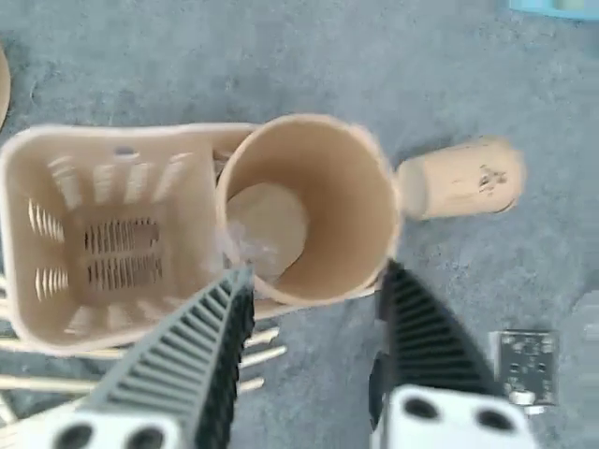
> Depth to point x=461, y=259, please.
Roughly 0.384 meters.
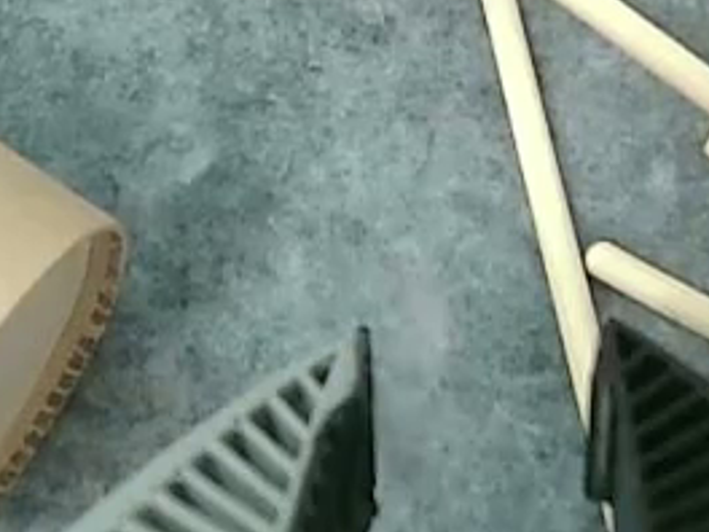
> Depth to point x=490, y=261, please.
Roughly 0.181 meters.
